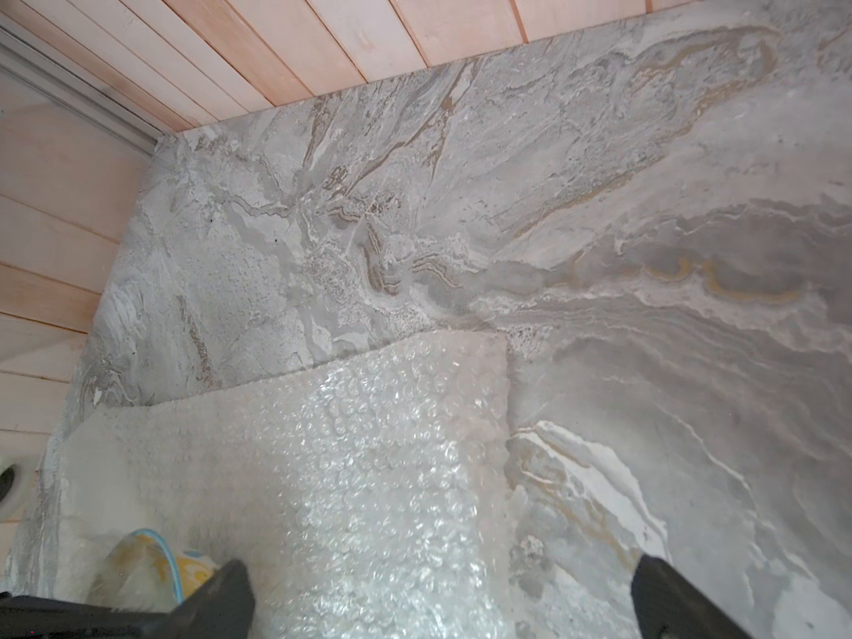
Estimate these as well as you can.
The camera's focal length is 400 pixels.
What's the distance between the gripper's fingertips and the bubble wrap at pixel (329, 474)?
I estimate 0.153 m.
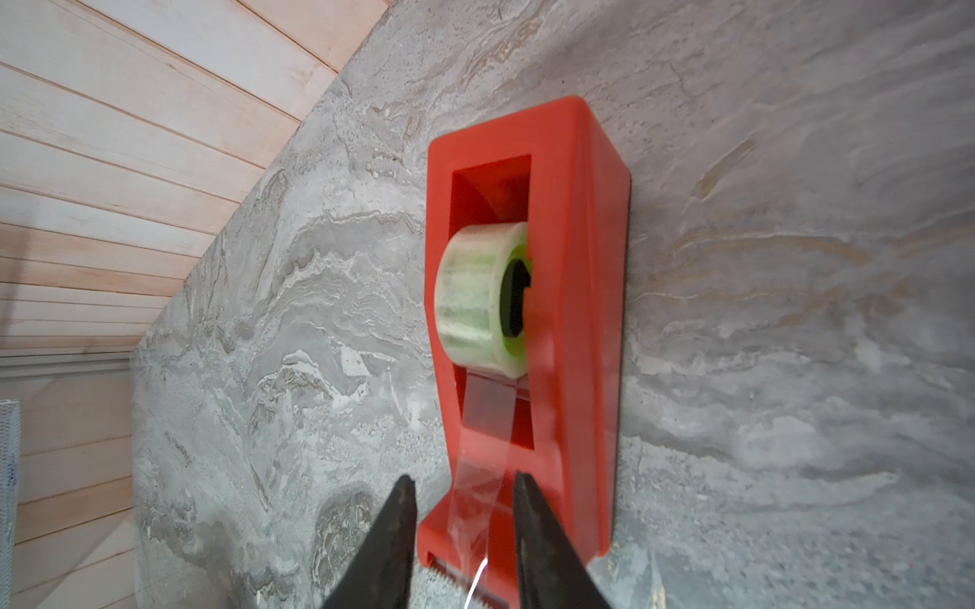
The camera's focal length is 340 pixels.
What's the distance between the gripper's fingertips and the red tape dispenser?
I estimate 0.093 m.
